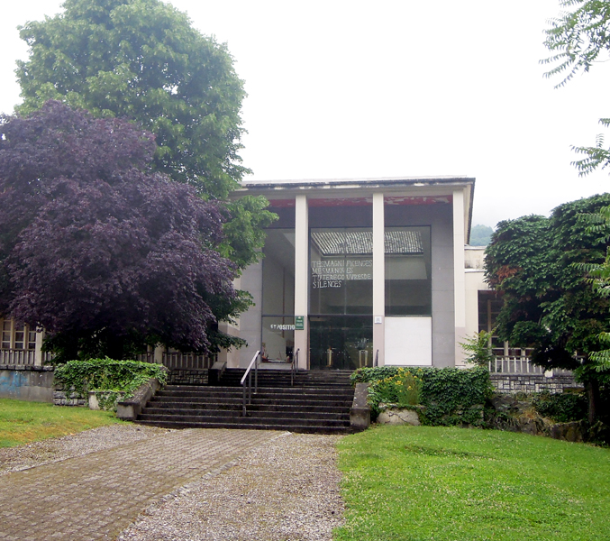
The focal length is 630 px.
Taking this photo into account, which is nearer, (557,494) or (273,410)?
(557,494)

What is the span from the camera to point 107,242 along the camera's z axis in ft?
46.8

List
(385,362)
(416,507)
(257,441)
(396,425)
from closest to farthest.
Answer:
(416,507)
(257,441)
(396,425)
(385,362)

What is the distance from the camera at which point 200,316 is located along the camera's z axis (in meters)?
16.2

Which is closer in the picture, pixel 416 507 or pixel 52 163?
pixel 416 507

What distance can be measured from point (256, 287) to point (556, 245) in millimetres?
12194

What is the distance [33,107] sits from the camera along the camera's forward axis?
18.2m

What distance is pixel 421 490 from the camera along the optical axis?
6.99m

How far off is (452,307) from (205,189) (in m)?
10.7

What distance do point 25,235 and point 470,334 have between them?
56.1 ft

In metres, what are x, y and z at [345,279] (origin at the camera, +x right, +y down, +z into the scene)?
(1.63, 0.38, 25.20)

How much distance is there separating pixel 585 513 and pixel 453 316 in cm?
1808

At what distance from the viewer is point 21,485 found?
6.88 metres

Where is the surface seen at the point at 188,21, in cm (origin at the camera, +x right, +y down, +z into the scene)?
(-364, -781, 1962)

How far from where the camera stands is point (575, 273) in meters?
16.7

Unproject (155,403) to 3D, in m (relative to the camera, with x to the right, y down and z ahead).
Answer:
(-3.48, 3.09, 14.58)

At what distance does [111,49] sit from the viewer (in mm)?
18797

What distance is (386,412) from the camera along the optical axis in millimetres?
14359

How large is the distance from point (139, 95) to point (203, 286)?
652 centimetres

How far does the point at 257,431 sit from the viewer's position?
12969 millimetres

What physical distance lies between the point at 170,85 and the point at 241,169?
356 centimetres

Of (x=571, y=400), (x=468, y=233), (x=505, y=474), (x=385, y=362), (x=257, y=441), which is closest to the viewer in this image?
(x=505, y=474)

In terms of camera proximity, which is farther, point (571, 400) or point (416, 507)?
point (571, 400)
